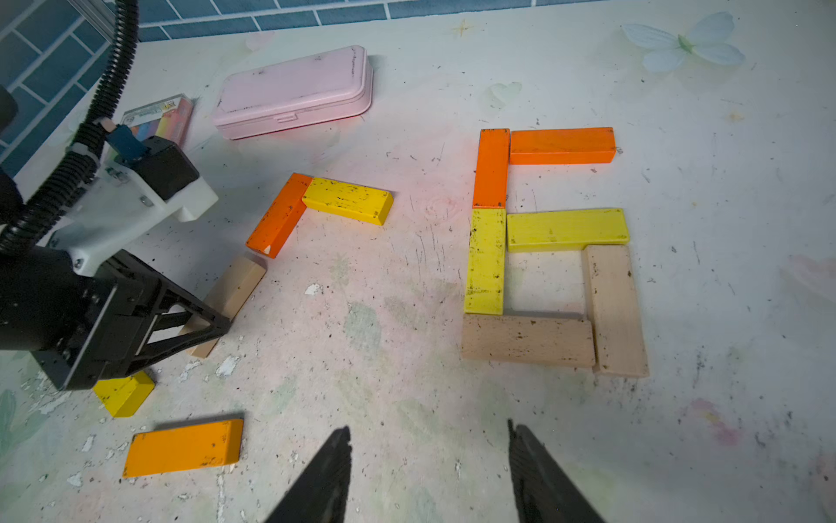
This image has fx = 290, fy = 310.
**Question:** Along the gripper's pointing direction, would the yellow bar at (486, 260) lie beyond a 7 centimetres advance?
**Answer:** yes

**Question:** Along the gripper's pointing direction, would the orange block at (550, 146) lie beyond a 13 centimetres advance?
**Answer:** yes

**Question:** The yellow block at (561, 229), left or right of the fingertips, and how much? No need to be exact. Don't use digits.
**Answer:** right: eleven centimetres

